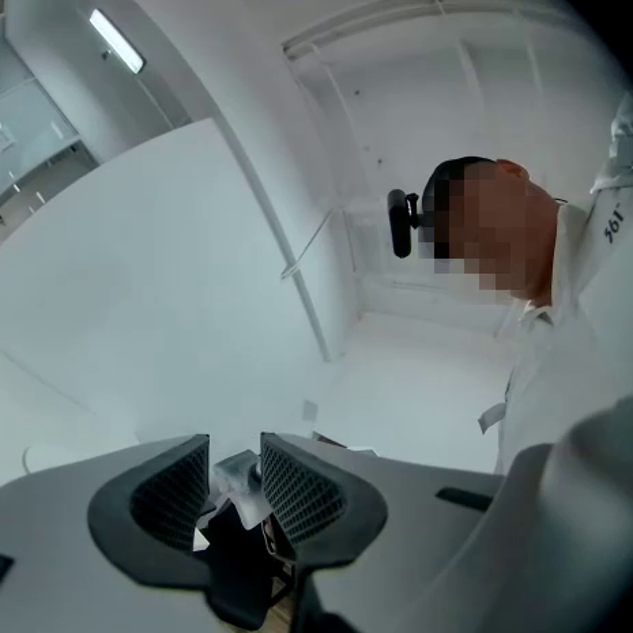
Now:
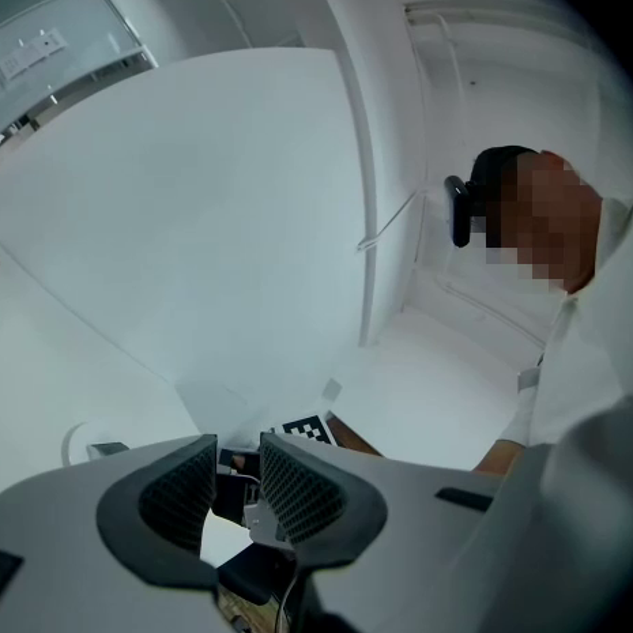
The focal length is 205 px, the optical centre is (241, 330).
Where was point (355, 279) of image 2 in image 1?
[292, 304]
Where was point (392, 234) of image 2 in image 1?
[316, 255]
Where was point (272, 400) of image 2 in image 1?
[242, 433]
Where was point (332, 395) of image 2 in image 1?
[312, 416]
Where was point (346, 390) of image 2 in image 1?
[322, 407]
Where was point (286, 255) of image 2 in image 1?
[205, 301]
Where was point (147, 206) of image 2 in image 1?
[77, 291]
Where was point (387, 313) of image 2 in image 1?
[342, 325]
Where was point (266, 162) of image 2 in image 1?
[164, 234]
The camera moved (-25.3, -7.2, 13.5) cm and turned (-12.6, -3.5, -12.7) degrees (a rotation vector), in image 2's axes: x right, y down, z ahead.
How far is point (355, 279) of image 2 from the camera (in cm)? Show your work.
Same point in image 1: (292, 304)
Lens distortion: too large to triangulate
Depth ≈ 132.4 cm
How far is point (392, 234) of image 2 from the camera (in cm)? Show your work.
Same point in image 1: (316, 255)
Lens distortion: too large to triangulate
Depth ≈ 123.8 cm
